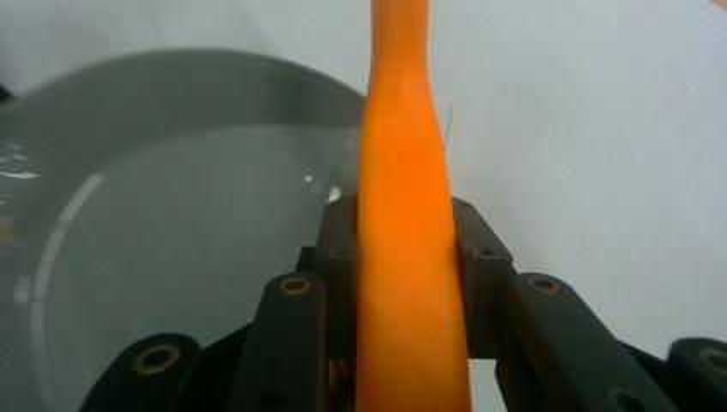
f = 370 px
I'd like the distance from the camera to pixel (587,98).
0.190 m
what is distance of pixel (24,21) to the camera
0.205 m
Note to self: check how much farther pixel (513,134) is from the camera than pixel (465,254).
0.101 m
is the camera less than 0.4 m away from pixel (618,57)
yes
How far would I have to move to get from pixel (513,134) to pixel (216,232) in a straight line?
0.144 m
